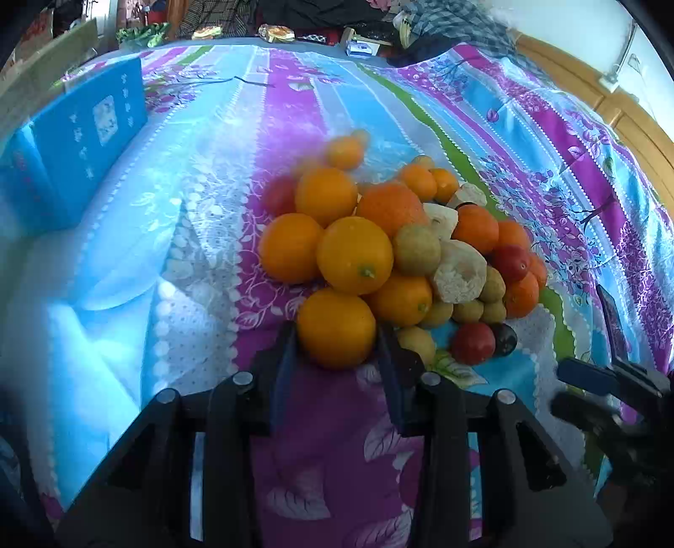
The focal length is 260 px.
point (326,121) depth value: 272 millimetres
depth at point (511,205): 282 millimetres
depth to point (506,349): 135 millimetres
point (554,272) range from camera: 227 millimetres
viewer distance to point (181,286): 107 millimetres
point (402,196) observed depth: 133 millimetres
